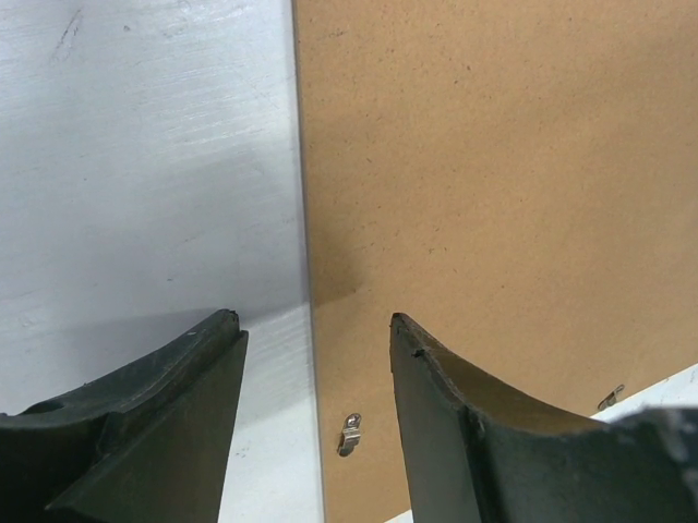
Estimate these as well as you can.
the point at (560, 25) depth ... 15.8 cm.
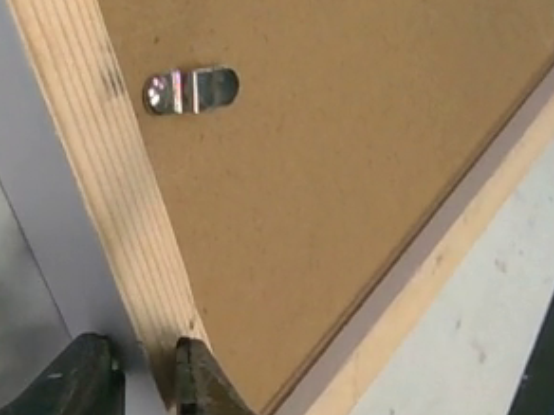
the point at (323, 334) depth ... 22.1 cm.
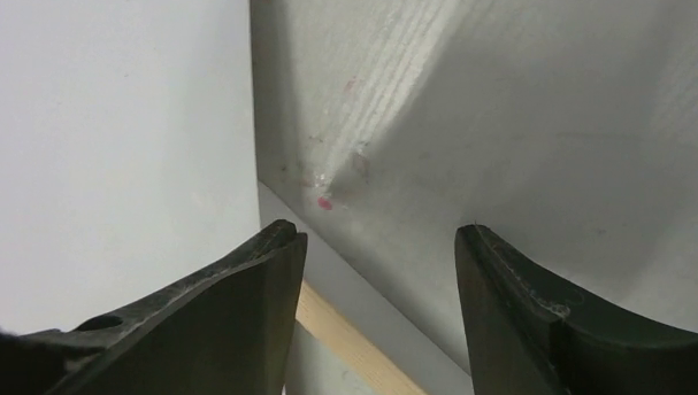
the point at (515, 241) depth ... 14.3 cm.
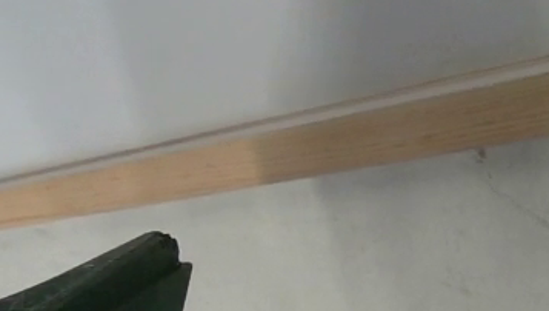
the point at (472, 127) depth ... 15.7 cm.
